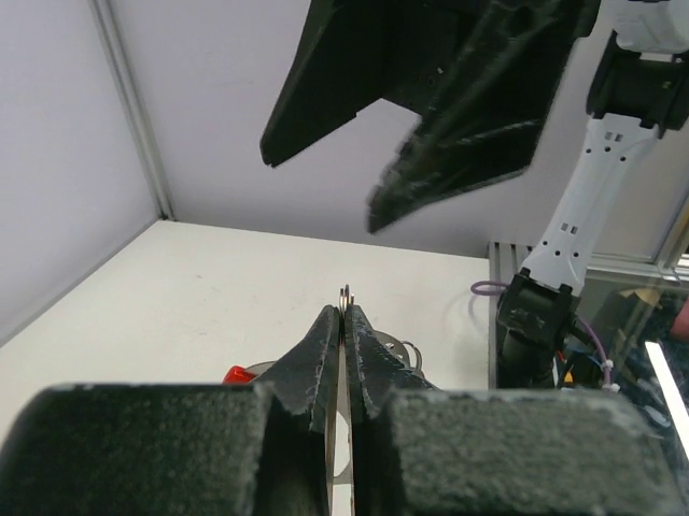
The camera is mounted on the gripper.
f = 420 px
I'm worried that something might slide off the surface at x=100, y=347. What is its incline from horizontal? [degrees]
0°
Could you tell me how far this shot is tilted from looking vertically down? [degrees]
55°
